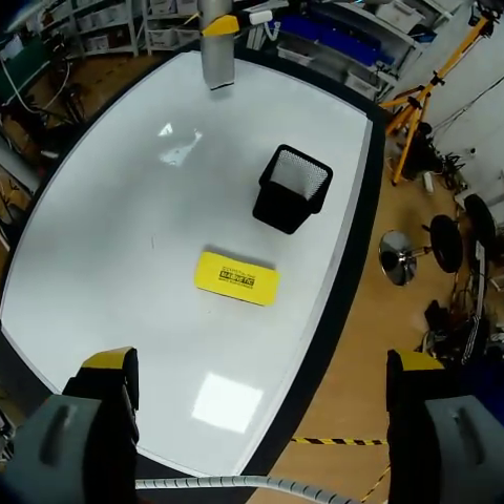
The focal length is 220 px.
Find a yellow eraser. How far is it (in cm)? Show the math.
Location: (223, 275)
Endpoints: (198, 268), (276, 290)
Size in the image = √((276 - 198)² + (290 - 268)²) = 81 px
Physical size ≈ 10.8 cm
Depth = focal length × physical size / size in the image = 220 × 10.8 / 81 = 29.3 cm
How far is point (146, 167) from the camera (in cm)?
32.4
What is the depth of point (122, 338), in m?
0.263
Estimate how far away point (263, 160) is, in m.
0.364
